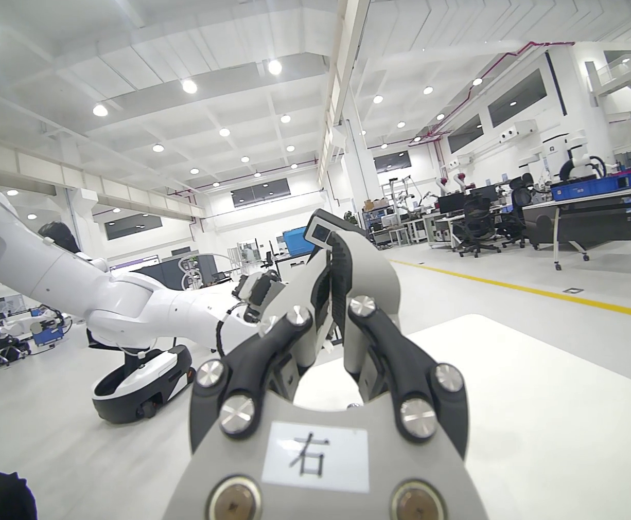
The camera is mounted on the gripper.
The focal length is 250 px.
[INFO] more remote of the surface at (507, 257) and the surface at (293, 140): The surface at (293, 140)
[INFO] the surface at (475, 286) vs the surface at (305, 174) nearer: The surface at (475, 286)
[INFO] distance from the surface at (475, 286) to the surface at (500, 205): 2.38 meters
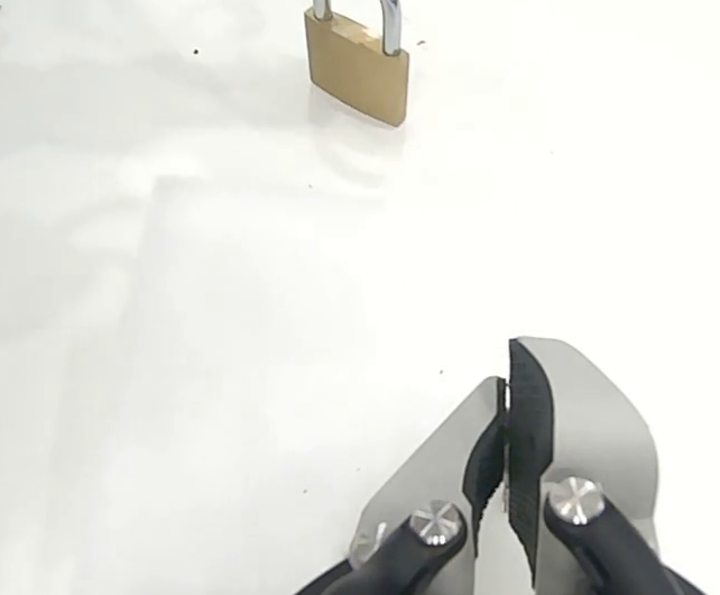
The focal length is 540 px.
[INFO] more remote of the surface at (652, 135) and the surface at (61, 294): The surface at (652, 135)
[INFO] the surface at (390, 519) vs the surface at (174, 400) nearer: The surface at (390, 519)
[INFO] distance from the surface at (240, 238) to the surface at (61, 294): 0.06 meters
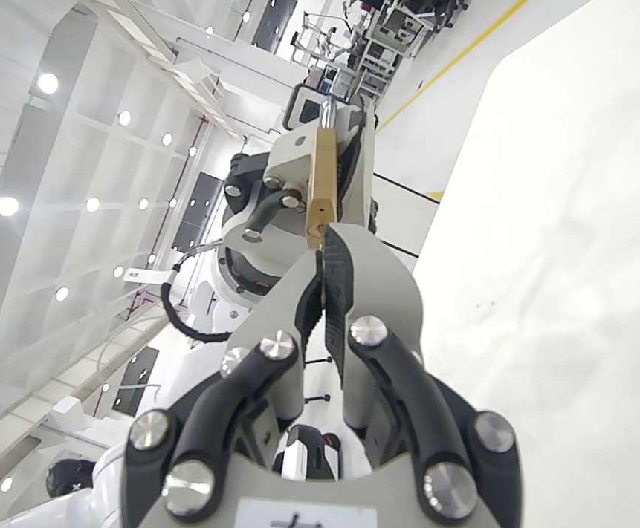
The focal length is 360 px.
[INFO] more remote of the surface at (490, 247) and the surface at (626, 197): The surface at (490, 247)
[INFO] the surface at (629, 239) vs the surface at (310, 445) nearer: The surface at (629, 239)
[INFO] distance from the surface at (310, 445) to the surface at (218, 143): 5.69 meters
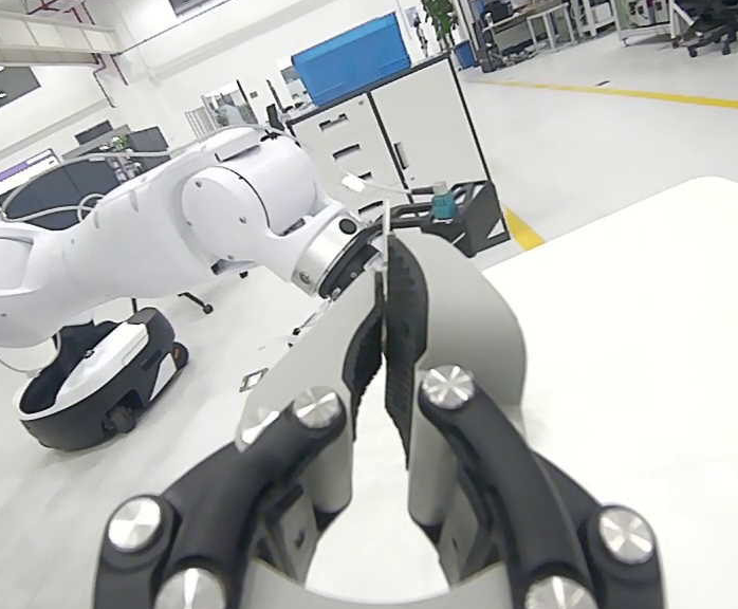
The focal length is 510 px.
[INFO] more remote of the surface at (80, 118) and the surface at (288, 203): The surface at (80, 118)
[INFO] the surface at (44, 451) vs the surface at (258, 240) nearer: The surface at (258, 240)
[INFO] distance from the surface at (258, 240) to the surface at (288, 203): 0.04 meters
